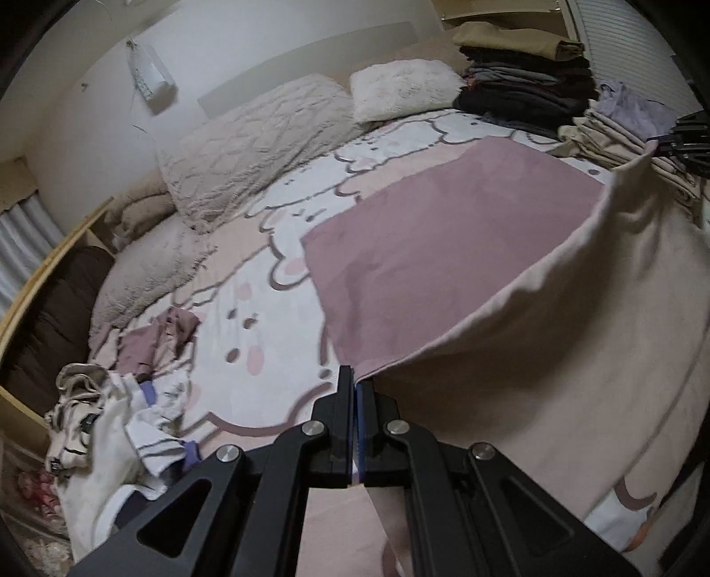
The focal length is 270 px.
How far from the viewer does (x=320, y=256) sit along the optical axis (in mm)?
396

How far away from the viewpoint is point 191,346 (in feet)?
1.27

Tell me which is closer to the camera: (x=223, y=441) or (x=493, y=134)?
(x=223, y=441)

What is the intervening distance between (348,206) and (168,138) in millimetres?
1002

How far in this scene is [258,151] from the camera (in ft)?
2.27

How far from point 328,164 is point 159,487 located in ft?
2.41

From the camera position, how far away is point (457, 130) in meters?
0.52

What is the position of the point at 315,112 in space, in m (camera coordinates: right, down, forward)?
(-0.117, -0.598, 0.695)

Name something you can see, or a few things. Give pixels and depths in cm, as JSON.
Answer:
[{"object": "bed", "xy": [275, 284], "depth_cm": 40.0}, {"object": "mauve cloth", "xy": [426, 249], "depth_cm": 31.6}]

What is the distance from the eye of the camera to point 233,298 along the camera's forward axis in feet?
1.40

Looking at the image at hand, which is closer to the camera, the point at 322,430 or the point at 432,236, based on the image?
the point at 322,430

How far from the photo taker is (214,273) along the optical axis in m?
0.51

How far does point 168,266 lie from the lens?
527mm

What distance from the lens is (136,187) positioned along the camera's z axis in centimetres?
64.5

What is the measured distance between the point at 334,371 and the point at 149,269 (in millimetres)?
558

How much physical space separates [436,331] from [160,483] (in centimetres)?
34.1

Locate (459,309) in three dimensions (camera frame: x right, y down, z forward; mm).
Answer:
(103, 6, 249)

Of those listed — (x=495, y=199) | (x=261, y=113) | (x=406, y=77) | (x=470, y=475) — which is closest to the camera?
(x=470, y=475)
